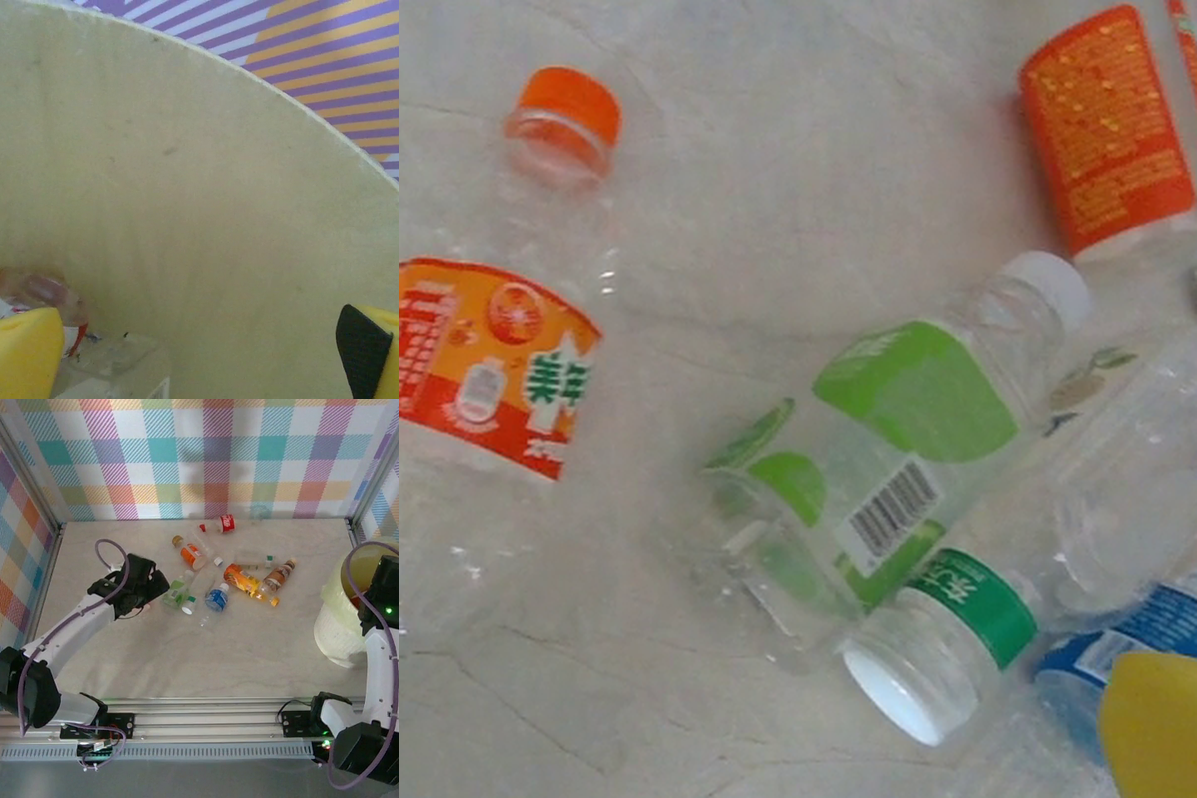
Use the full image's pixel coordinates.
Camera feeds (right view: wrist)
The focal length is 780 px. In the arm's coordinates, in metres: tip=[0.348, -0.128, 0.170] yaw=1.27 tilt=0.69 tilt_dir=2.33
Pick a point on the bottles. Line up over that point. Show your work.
Bottles: at (915, 401)
Where the gripper would land: (523, 587)
Error right in the image: about 0.097 m
Error up in the image: about 0.051 m
Image right, in the arm's axes = (cos(yaw), sin(yaw)) = (cos(1.27), sin(1.27)) = (0.296, 0.955)
Image up, in the arm's axes = (-sin(yaw), cos(yaw)) = (-0.955, 0.296)
Move = error right * image right + error up * image up = 0.097 * (0.296, 0.955) + 0.051 * (-0.955, 0.296) = (-0.020, 0.108) m
Target = tip + move = (0.348, -0.128) + (-0.020, 0.108) = (0.328, -0.020) m
Distance to move = sqrt((-0.020)^2 + 0.108^2) = 0.110 m
Lined up before the move (within 0.02 m)? 0.110 >= 0.02, so no
